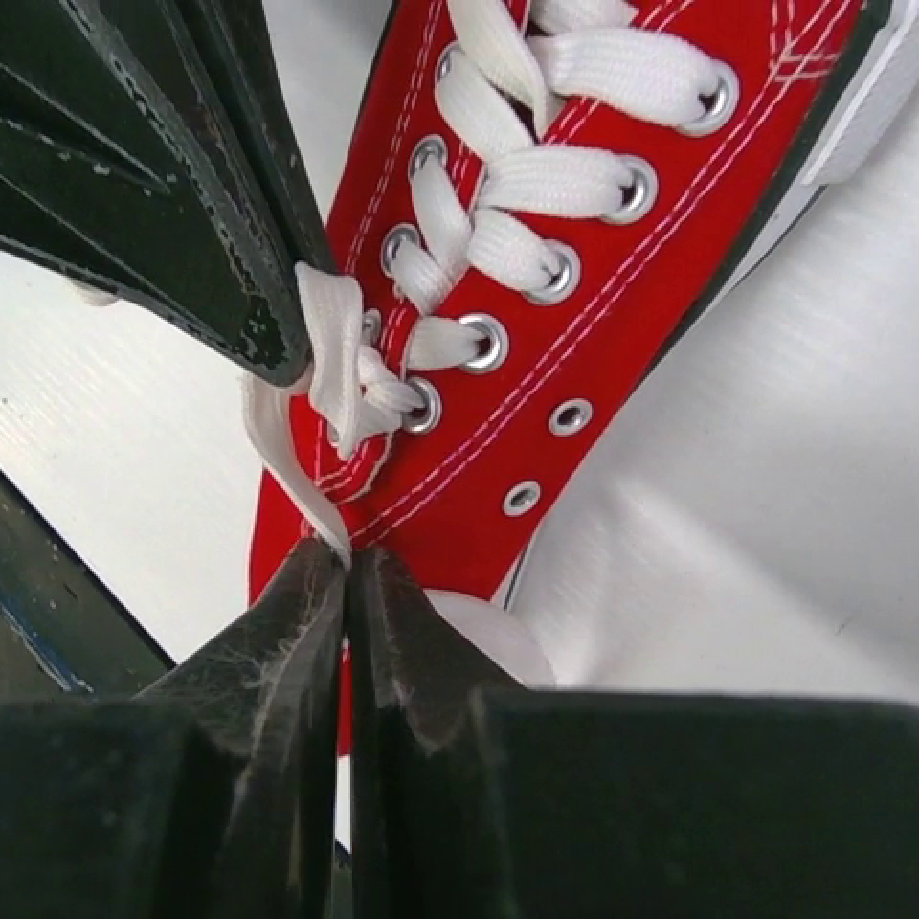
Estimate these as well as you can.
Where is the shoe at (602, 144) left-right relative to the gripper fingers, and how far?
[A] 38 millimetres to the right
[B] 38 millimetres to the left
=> [A] 38 millimetres to the right
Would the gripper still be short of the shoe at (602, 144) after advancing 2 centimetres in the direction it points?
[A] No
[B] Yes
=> [B] Yes
